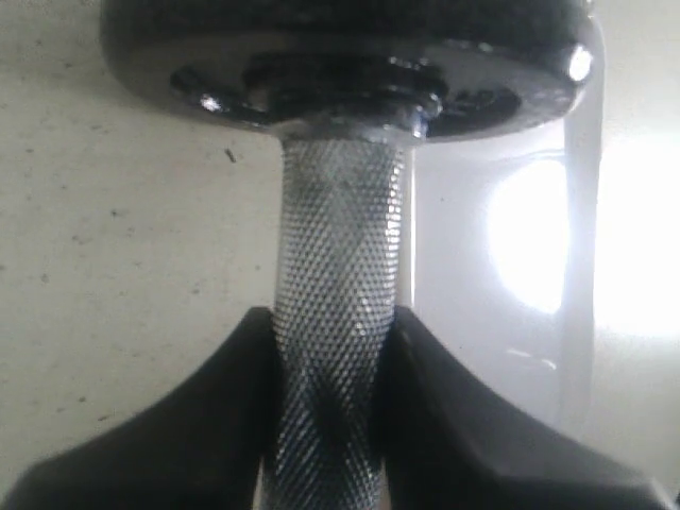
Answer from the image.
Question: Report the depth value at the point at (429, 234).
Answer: Approximately 22.1 cm

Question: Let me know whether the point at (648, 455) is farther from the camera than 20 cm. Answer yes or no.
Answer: Yes

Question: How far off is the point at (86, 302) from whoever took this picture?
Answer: Approximately 12.7 cm

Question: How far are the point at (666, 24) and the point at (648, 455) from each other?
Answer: Approximately 37.6 cm

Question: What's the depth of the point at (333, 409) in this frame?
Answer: Approximately 9.6 cm

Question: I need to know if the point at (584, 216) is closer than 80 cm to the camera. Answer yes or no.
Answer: Yes

